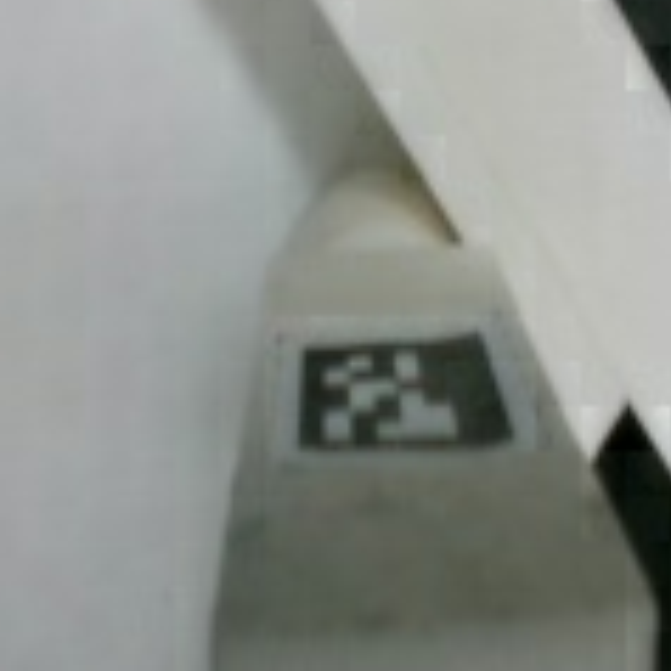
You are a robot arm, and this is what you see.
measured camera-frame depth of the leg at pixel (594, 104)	118 mm
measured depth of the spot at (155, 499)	156 mm
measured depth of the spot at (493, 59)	118 mm
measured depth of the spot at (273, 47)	143 mm
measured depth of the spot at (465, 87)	118 mm
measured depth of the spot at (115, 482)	155 mm
